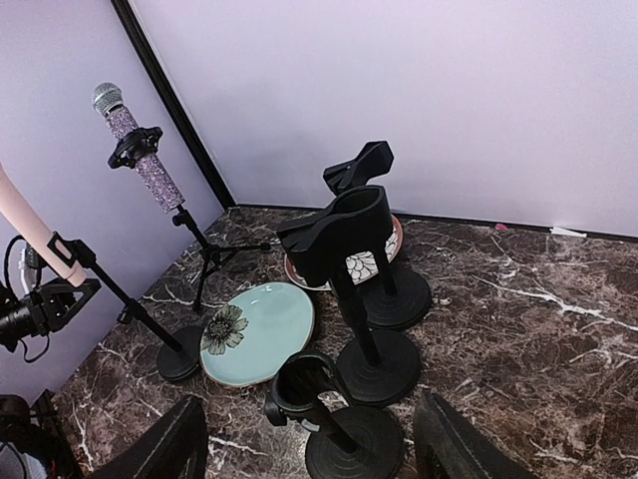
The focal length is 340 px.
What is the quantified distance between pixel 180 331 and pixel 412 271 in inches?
16.21

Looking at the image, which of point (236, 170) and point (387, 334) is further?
point (236, 170)

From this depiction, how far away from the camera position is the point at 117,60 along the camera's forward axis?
0.675 m

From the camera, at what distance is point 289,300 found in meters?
0.542

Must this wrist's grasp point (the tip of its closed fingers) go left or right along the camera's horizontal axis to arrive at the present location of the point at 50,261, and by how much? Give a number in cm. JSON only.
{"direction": "left", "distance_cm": 32.5}

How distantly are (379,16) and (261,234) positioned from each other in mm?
512

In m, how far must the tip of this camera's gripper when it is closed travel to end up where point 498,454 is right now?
0.055

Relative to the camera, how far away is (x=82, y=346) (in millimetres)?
682

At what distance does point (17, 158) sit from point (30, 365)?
47.2cm

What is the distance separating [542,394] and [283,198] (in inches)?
27.32

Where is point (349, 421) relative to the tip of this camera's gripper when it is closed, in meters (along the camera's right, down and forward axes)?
(0.044, 0.153, 0.256)

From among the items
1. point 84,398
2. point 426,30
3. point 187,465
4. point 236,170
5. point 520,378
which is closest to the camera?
point 187,465

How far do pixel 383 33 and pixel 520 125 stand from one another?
242 mm

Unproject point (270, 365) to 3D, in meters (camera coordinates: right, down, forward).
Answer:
(-0.055, 0.175, 0.456)

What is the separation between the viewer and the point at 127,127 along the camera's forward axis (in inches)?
17.50

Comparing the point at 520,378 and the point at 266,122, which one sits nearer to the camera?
the point at 520,378

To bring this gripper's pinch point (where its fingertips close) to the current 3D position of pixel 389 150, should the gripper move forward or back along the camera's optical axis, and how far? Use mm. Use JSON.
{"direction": "forward", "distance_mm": 265}

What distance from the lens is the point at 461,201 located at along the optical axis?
0.558 meters

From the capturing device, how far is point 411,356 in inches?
15.23

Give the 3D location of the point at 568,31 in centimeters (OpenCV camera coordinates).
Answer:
(32.2, -26.0, 28.4)

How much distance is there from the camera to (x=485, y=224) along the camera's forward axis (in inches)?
20.91

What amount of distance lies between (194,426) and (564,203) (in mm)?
574

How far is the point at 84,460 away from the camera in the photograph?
41.7cm

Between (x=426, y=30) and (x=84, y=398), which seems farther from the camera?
(x=84, y=398)

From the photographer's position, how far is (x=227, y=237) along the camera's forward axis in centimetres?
81.5

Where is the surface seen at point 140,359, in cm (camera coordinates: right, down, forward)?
(-32.8, 23.0, 57.8)

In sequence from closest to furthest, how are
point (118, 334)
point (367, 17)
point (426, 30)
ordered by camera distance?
point (426, 30), point (367, 17), point (118, 334)
